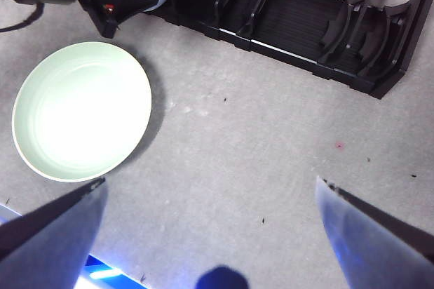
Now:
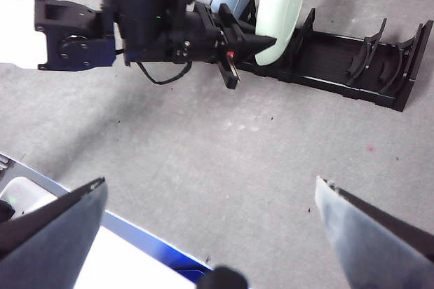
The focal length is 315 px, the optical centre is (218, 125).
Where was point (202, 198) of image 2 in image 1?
[137, 203]
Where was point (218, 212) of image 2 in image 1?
[156, 221]
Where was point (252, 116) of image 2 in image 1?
[201, 94]
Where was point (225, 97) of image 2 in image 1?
[167, 66]
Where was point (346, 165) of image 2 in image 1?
[309, 165]
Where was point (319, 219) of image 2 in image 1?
[275, 231]
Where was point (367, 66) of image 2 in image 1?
[347, 45]
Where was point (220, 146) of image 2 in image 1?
[159, 135]
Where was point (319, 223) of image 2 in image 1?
[274, 236]
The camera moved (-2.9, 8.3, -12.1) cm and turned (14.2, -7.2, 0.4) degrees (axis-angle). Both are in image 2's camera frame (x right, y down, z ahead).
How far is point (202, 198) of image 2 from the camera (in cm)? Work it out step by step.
Same point in image 1: (137, 203)
Lens distortion: small
With the camera's turn undone = (137, 203) rotated by (-14.2, 7.2, -0.4) degrees = (173, 291)
Disparity in y = 291 - 198 = 93 px
Pixels from centre = 291 - 125 = 166 px
Depth = (focal length · move down - pixels from centre · move ahead) / disparity = (315 · 8.3 - 166 · (-12.1)) / 93 = (2614.5 - (-2008.6)) / 93 = 4623.1 / 93 = 49.7 cm
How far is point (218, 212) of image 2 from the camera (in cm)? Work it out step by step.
Same point in image 1: (156, 221)
Lens distortion: small
With the camera's turn undone = (156, 221) rotated by (-14.2, 7.2, -0.4) degrees = (193, 313)
Disparity in y = 313 - 212 = 101 px
Pixels from centre = 313 - 125 = 188 px
Depth = (focal length · move down - pixels from centre · move ahead) / disparity = (315 · 8.3 - 188 · (-12.1)) / 101 = (2614.5 - (-2274.8)) / 101 = 4889.3 / 101 = 48.4 cm
